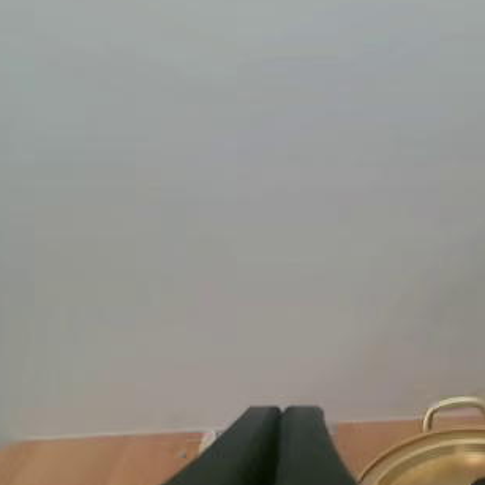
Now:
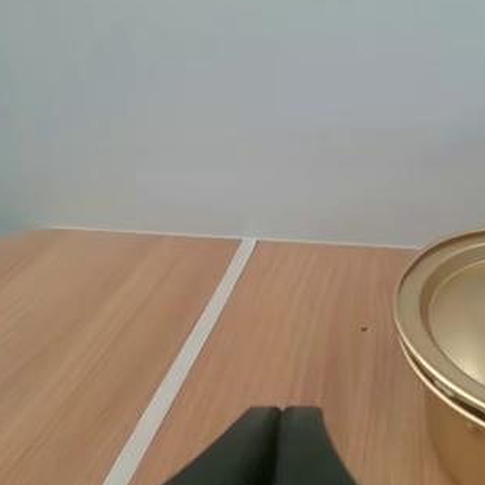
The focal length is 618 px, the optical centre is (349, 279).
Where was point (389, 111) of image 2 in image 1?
[320, 316]
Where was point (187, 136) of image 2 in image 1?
[145, 352]
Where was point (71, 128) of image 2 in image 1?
[38, 355]
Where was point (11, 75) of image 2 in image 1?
out of view
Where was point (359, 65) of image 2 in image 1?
[290, 285]
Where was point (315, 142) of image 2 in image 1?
[259, 346]
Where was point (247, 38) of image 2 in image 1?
[191, 273]
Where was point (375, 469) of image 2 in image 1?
out of view
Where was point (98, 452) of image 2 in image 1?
out of view
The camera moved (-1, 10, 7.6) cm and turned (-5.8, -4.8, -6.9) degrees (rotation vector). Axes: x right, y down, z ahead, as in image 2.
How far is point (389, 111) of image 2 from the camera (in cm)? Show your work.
Match in image 1: (320, 316)
Lens distortion: small
With the camera's turn undone = (320, 316) rotated by (5.8, 4.8, 6.9) degrees = (371, 253)
Disparity in y = 253 - 111 = 142 px
Pixels from centre = 253 - 279 = -26 px
Depth = (focal length · move down - pixels from centre · move ahead) / disparity = (618 · 10 - (-26) · 7.6) / 142 = (6180 - (-197.6)) / 142 = 6377.6 / 142 = 44.9 cm
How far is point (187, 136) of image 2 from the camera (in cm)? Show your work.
Match in image 1: (145, 352)
Lens distortion: small
With the camera's turn undone = (145, 352) rotated by (5.8, 4.8, 6.9) degrees = (198, 267)
Disparity in y = 267 - 136 = 131 px
Pixels from centre = 267 - 279 = -12 px
Depth = (focal length · move down - pixels from centre · move ahead) / disparity = (618 · 10 - (-12) · 7.6) / 131 = (6180 - (-91.2)) / 131 = 6271.2 / 131 = 47.9 cm
